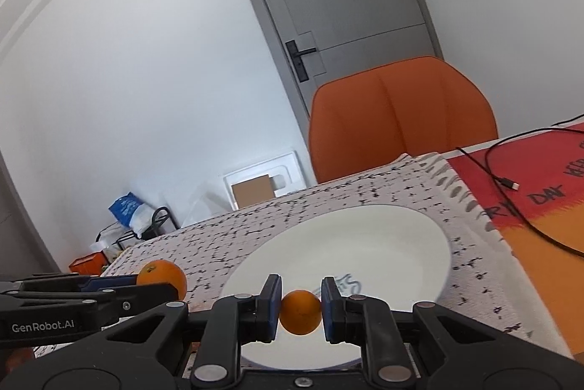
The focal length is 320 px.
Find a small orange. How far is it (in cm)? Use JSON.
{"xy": [300, 316], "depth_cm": 12.1}
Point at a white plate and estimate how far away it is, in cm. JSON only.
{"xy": [389, 253], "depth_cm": 28.6}
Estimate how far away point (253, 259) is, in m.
0.324
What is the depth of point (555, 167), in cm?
32.0
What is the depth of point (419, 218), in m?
0.275
